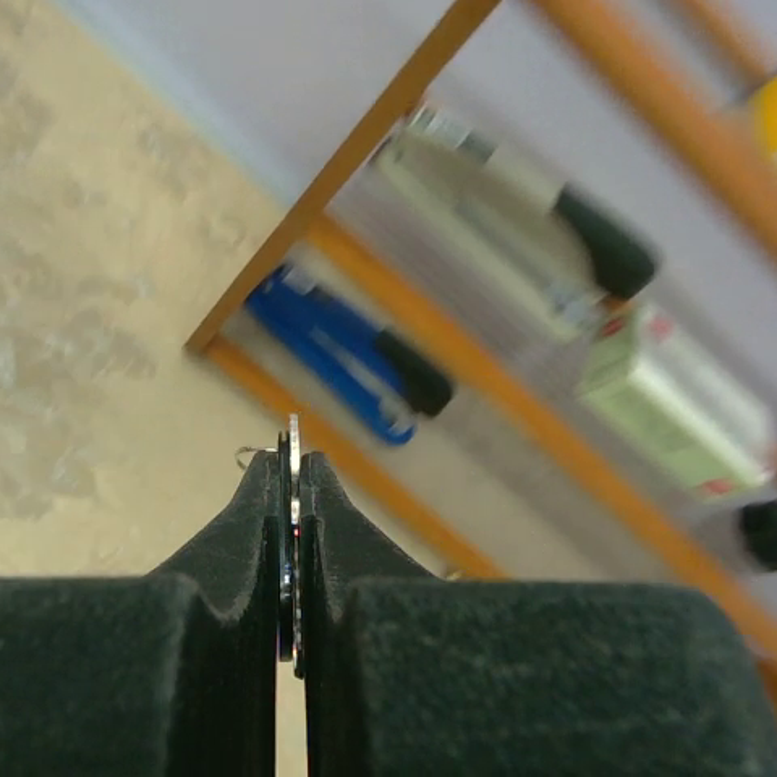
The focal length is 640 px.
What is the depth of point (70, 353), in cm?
37.9
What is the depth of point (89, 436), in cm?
36.7
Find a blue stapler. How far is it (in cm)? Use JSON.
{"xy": [361, 360], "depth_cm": 42.8}
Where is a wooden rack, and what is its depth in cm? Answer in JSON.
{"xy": [606, 39], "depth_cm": 18.3}
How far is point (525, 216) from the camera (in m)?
0.316
